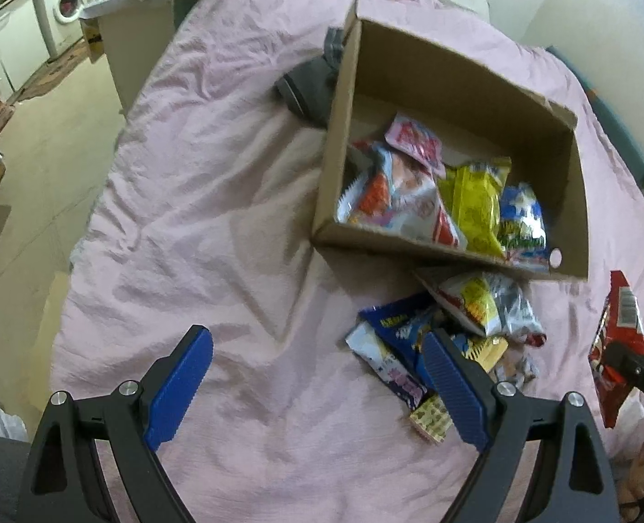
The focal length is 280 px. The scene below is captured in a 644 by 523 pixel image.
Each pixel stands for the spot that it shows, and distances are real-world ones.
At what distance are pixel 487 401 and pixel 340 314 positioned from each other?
0.502 ft

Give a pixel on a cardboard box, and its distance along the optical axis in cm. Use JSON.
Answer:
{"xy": [446, 75], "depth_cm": 20.7}

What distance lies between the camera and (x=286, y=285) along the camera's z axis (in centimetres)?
20.9

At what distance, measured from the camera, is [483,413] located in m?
0.060

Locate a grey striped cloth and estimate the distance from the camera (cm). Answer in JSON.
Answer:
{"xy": [309, 88], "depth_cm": 27.6}

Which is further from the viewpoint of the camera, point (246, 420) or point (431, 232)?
point (431, 232)

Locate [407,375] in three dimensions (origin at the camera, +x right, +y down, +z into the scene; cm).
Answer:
(6.4, 8.6, 19.2)

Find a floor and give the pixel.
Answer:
(42, 166)

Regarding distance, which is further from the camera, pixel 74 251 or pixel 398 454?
pixel 74 251

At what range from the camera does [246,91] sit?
0.941 feet

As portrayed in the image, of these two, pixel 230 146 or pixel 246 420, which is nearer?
pixel 246 420

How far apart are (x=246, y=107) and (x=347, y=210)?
7.58 inches

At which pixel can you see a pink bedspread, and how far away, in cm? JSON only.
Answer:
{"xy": [223, 215], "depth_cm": 22.3}

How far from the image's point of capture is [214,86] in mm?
287

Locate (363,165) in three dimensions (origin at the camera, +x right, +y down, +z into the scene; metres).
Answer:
(0.035, -0.081, 0.227)

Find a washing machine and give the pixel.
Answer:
(64,2)

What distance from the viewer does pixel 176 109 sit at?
10.00 inches

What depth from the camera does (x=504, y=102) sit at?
0.214 m

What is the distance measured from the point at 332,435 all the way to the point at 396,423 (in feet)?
0.167

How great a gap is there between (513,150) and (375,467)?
393mm

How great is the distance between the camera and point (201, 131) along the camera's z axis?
0.252 metres

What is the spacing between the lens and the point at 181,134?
0.248 metres
